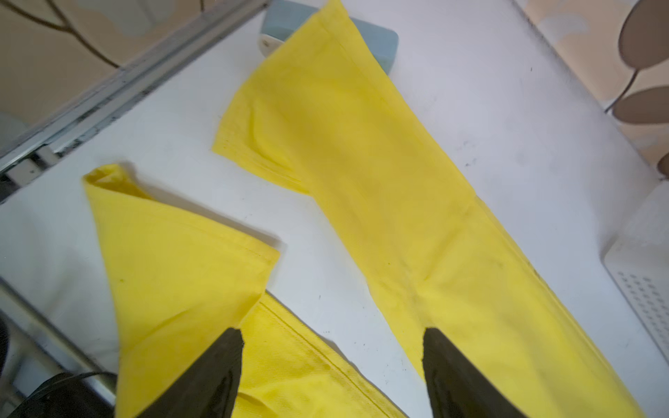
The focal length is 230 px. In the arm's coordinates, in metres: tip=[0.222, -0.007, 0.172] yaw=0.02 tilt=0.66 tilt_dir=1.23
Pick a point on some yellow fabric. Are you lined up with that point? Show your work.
Yellow fabric: at (321, 128)
Where the gripper would land if lowered straight down: (294, 280)
Gap right in the image: about 0.029 m
Gap up in the image: about 0.163 m
Image right, in the arm's axes = (cos(yaw), sin(yaw)) = (cos(0.02), sin(0.02)) = (1.000, 0.020)
Image up, in the arm's axes = (-sin(yaw), cos(yaw)) = (-0.020, 1.000)
Move = gap right * image right + gap up * image up = 0.029 * (1.000, 0.020) + 0.163 * (-0.020, 1.000) = (0.026, 0.164) m
Target = tip + move = (0.222, -0.007) + (0.026, 0.164) = (0.248, 0.157) m
Distance to move = sqrt(0.026^2 + 0.164^2) = 0.166 m
Lined up (within 0.02 m)? 0.166 >= 0.02, so no
